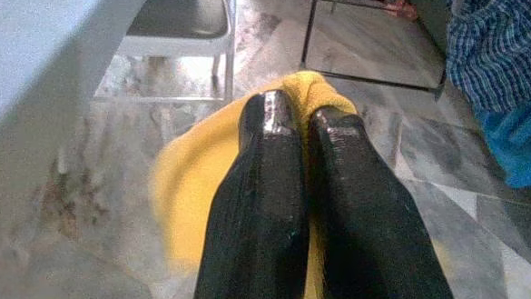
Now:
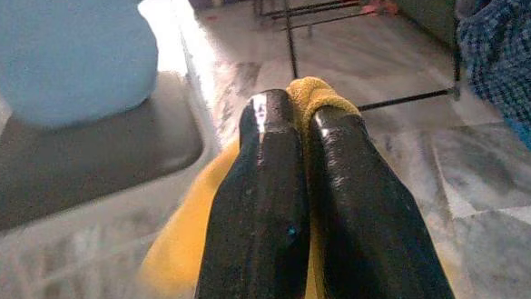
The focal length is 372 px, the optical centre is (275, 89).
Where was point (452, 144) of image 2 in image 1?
[417, 129]
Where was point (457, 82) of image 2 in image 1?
[440, 84]
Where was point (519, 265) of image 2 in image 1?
[430, 222]
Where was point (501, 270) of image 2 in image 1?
hidden
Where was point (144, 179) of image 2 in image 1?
[178, 35]
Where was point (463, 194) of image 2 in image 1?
[409, 164]
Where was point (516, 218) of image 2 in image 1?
[443, 192]
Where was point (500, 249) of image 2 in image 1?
[421, 207]
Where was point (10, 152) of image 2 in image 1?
out of view
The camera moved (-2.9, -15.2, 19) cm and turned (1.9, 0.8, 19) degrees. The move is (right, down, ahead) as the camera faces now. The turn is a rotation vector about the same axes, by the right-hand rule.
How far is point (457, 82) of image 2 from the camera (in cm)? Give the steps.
Same point in image 1: (440, 84)
Lens distortion: small
Without the rotation = (440, 84) rotated by (-1.9, -0.8, -19) degrees = (425, 44)
Parallax in y = 44 − 82 = -38 px
Pixels from centre = 44 − 89 = -45 px
Depth = (focal length × move down − pixels from centre × move ahead) ÷ parallax = (372 × (-15.2) − (-45) × 19) ÷ (-38) = (-5654.4 − (-855)) ÷ (-38) = -4799.4 ÷ (-38) = 126.3 cm
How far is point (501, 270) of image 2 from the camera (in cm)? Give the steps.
Same point in image 1: hidden, so can't triangulate
Depth by eye ≈ 81.9 cm
